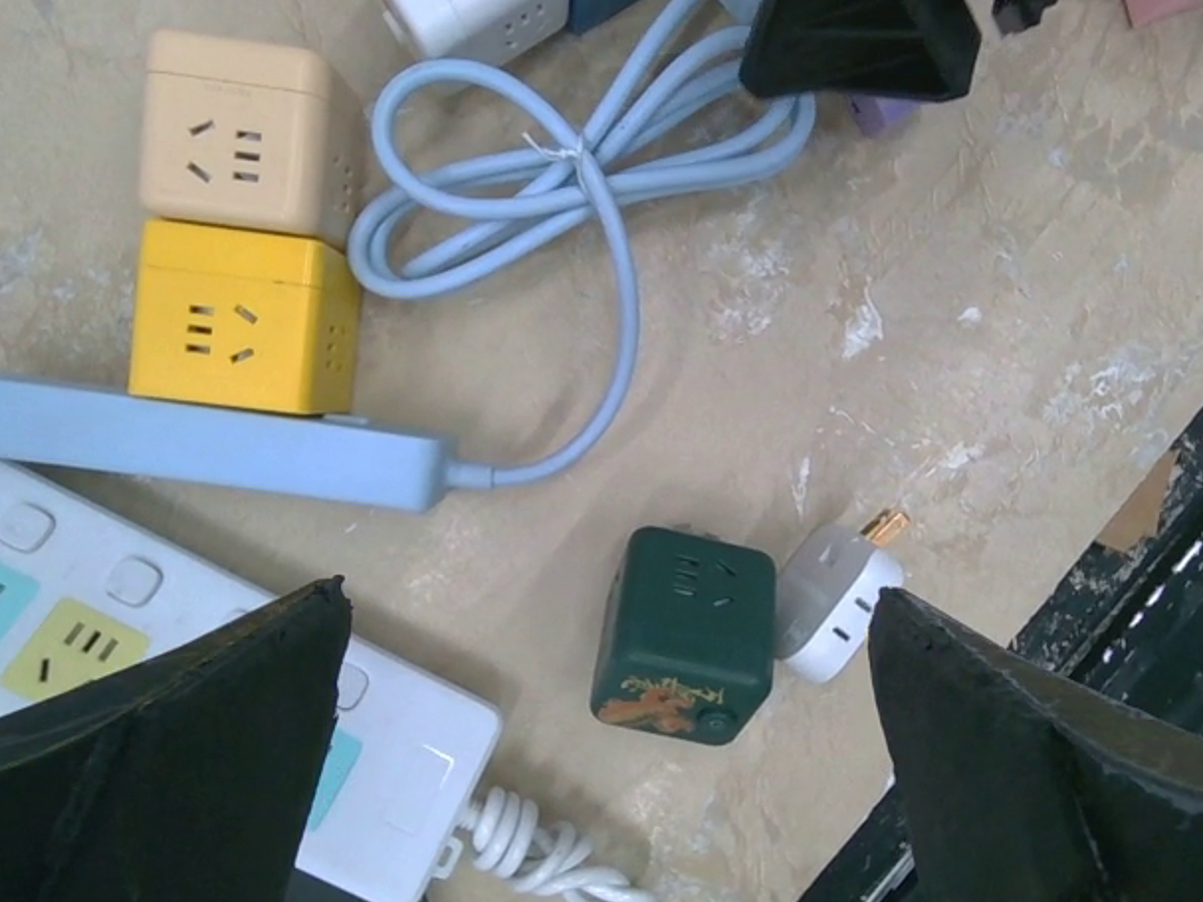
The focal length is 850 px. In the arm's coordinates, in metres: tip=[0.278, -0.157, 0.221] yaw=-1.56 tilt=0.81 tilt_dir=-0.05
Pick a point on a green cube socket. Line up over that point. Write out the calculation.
Green cube socket: at (680, 686)
Spot straight below the gripper: (601, 502)
Error right in the image ≈ 0.027 m
Error up in the image ≈ -0.057 m
Image right, in the arm's axes = (cos(yaw), sin(yaw)) = (cos(-1.56), sin(-1.56)) = (0.011, -1.000)
Image up, in the arm's axes = (-sin(yaw), cos(yaw)) = (1.000, 0.011)
Move = error right × image right + error up × image up = 0.027 × (0.011, -1.000) + (-0.057) × (1.000, 0.011) = (-0.057, -0.028) m
Target = tip + move = (0.278, -0.157) + (-0.057, -0.028) = (0.221, -0.185) m
Length of the move = √((-0.057)² + (-0.028)²) = 0.064 m
Lined up to begin with (within 0.02 m)? 0.064 ≥ 0.02, so no
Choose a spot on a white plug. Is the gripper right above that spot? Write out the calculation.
White plug: at (837, 571)
Spot straight below the gripper: (601, 502)
Error right in the image ≈ 0.088 m
Error up in the image ≈ -0.022 m
Image right, in the arm's axes = (cos(yaw), sin(yaw)) = (cos(-1.56), sin(-1.56)) = (0.011, -1.000)
Image up, in the arm's axes = (-sin(yaw), cos(yaw)) = (1.000, 0.011)
Move = error right × image right + error up × image up = 0.088 × (0.011, -1.000) + (-0.022) × (1.000, 0.011) = (-0.021, -0.088) m
Target = tip + move = (0.278, -0.157) + (-0.021, -0.088) = (0.257, -0.245) m
Length of the move = √((-0.021)² + (-0.088)²) = 0.090 m
Lined up (within 0.02 m)? 0.090 ≥ 0.02, so no
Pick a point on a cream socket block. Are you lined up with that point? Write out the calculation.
Cream socket block: at (254, 127)
Spot straight below the gripper: (601, 502)
Error right in the image ≈ -0.110 m
Error up in the image ≈ 0.124 m
Image right, in the arm's axes = (cos(yaw), sin(yaw)) = (cos(-1.56), sin(-1.56)) = (0.011, -1.000)
Image up, in the arm's axes = (-sin(yaw), cos(yaw)) = (1.000, 0.011)
Move = error right × image right + error up × image up = -0.110 × (0.011, -1.000) + 0.124 × (1.000, 0.011) = (0.123, 0.111) m
Target = tip + move = (0.278, -0.157) + (0.123, 0.111) = (0.401, -0.046) m
Length of the move = √(0.123² + 0.111²) = 0.166 m
Lined up (within 0.02 m)? 0.166 ≥ 0.02, so no
